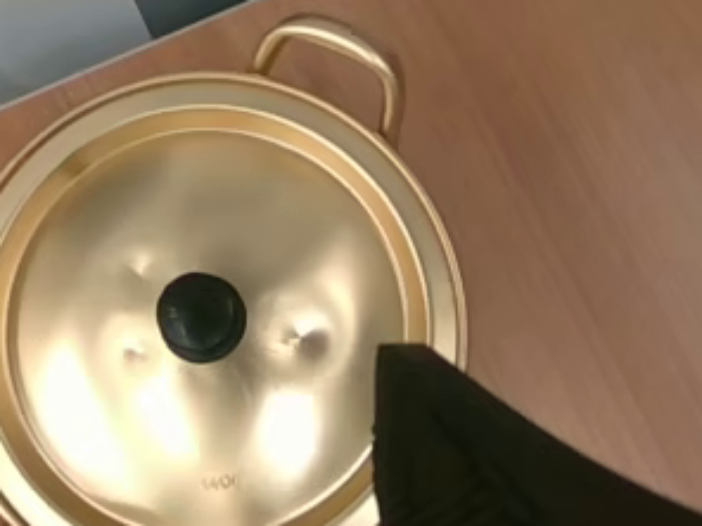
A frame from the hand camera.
| real distance the spot at pixel (252, 299) to the spot at pixel (193, 60) | 12.7 cm. |
| distance from camera to the spot at pixel (361, 330) | 31.5 cm. |
| distant one of the spot at pixel (655, 411), the spot at pixel (252, 299) | The spot at pixel (655, 411). |
